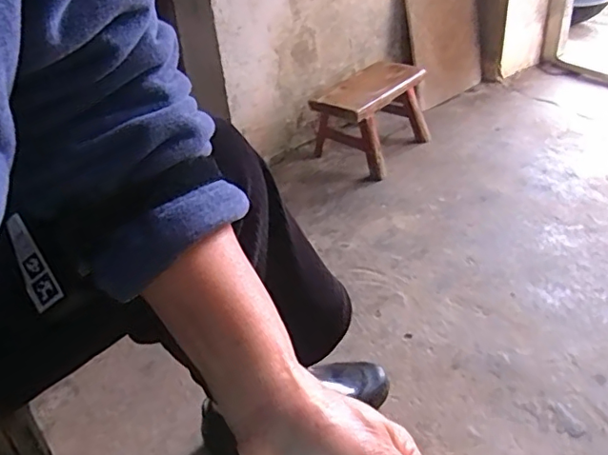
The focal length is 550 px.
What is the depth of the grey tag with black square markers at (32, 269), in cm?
33.5
